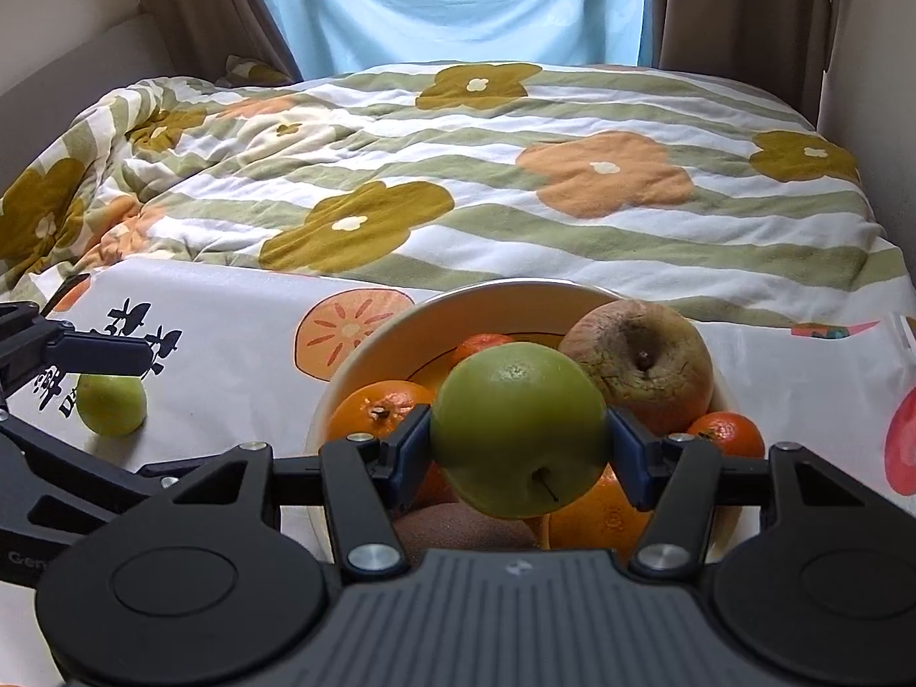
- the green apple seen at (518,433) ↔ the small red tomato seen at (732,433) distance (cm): 9.9
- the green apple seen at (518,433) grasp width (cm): 4.5
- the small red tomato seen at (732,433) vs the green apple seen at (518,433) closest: green apple
